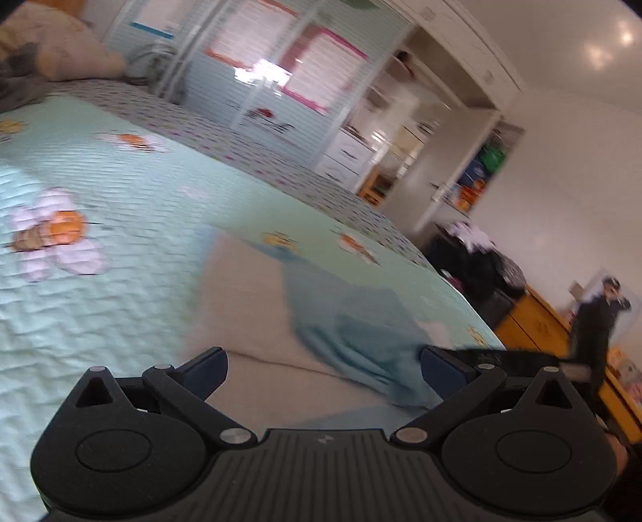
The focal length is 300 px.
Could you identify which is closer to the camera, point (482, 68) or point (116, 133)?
point (116, 133)

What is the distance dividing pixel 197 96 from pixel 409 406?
237.4 cm

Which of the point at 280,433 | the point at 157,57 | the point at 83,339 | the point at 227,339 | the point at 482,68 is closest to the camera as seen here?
the point at 280,433

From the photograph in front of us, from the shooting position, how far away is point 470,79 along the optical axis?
215.2 cm

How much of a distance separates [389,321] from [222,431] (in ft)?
1.294

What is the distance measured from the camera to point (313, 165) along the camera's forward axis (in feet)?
7.660

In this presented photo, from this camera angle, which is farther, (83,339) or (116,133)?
(116,133)

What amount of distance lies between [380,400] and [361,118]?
2.901 metres

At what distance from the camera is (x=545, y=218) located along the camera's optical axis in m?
1.815

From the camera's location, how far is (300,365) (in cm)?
26.8

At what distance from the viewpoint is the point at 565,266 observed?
5.215ft

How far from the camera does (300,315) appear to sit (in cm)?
32.9

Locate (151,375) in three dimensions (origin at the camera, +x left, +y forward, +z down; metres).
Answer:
(0.055, 0.081, 0.031)

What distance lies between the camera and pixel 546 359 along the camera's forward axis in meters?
0.195

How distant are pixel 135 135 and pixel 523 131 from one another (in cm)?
301.5

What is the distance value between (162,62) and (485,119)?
2.869m

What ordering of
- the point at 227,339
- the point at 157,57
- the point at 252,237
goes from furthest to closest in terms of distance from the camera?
the point at 157,57
the point at 252,237
the point at 227,339

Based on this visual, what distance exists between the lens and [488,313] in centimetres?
139.1

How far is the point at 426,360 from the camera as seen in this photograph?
130 millimetres

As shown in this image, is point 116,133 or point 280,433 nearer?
point 280,433

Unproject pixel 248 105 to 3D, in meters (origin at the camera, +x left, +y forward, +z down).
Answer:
(0.566, 1.944, -1.309)

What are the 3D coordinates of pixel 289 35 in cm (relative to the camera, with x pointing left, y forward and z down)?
(26.2, 168.7, -180.8)

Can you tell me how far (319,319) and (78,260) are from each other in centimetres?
26.1
